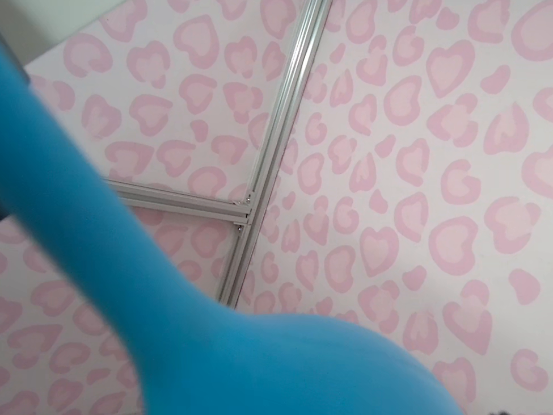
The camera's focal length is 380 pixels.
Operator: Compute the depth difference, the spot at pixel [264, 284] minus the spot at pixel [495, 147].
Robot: 31.4 cm
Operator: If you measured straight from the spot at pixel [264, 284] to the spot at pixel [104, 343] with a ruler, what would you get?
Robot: 30.0 cm
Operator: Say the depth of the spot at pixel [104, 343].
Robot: 73.9 cm
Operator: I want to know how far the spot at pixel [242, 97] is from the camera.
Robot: 72.1 cm
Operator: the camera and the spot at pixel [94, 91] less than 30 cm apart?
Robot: No
